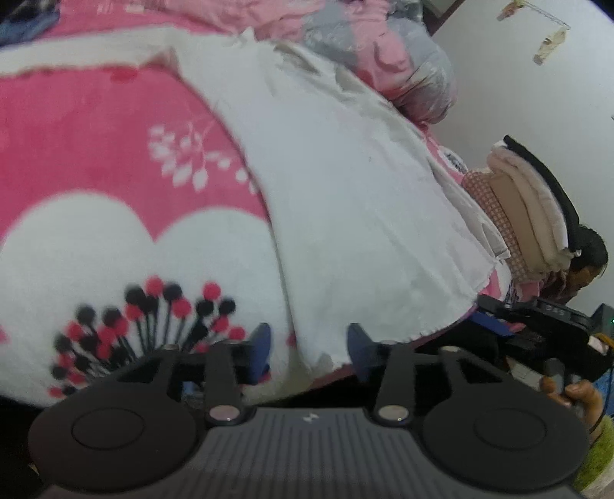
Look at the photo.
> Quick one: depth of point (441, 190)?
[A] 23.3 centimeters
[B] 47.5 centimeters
B
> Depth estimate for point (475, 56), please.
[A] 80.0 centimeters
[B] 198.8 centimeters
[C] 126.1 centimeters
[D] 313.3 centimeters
C
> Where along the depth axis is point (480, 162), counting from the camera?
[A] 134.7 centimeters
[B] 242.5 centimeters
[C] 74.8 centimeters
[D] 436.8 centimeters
A
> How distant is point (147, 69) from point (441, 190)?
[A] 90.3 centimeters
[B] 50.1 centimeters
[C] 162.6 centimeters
B
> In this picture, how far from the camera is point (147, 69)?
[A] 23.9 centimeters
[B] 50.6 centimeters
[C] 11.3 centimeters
A
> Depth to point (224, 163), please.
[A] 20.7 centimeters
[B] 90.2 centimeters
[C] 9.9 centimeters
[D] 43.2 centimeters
A
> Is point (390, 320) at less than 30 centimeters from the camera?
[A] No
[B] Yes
B
